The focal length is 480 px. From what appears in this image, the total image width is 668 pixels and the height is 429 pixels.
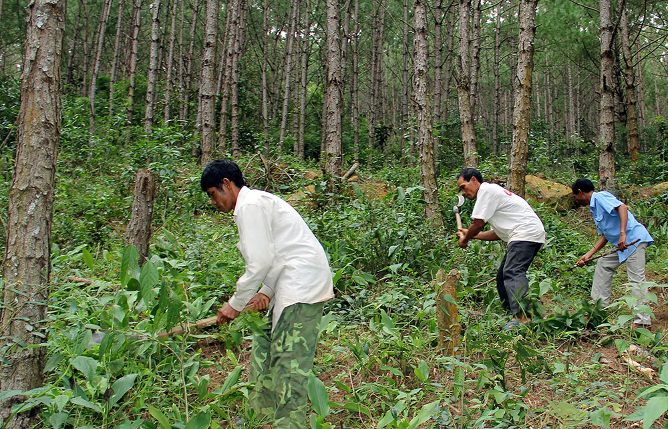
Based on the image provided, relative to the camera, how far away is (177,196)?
6355mm

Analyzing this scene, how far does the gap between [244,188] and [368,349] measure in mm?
1461

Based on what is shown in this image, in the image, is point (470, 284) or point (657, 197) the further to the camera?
point (657, 197)

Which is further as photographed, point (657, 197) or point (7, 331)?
point (657, 197)

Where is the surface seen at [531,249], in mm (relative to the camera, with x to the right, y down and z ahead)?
(1716, 305, 4203)

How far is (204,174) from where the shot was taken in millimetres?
2568

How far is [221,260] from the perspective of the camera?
450 centimetres

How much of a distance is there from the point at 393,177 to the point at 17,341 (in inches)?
237

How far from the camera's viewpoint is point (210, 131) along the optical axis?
8.51m

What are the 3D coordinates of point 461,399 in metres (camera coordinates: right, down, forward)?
(0.69, 1.01, 2.62)

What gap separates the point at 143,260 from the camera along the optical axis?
13.1 ft

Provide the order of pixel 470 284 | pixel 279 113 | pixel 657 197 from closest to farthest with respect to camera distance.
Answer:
pixel 470 284 → pixel 657 197 → pixel 279 113

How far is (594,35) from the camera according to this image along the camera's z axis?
15977mm

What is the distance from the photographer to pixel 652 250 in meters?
6.57

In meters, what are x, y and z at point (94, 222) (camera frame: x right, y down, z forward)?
(-2.90, 0.09, 5.85)

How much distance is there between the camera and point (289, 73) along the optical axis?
46.1 feet

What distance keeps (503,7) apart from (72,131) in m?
17.4

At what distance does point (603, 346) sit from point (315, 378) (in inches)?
103

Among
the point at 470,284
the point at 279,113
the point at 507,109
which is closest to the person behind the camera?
the point at 470,284

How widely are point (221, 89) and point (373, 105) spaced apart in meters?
5.12

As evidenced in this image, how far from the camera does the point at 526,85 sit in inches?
241

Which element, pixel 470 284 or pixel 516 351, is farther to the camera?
pixel 470 284

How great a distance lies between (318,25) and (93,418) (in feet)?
56.9
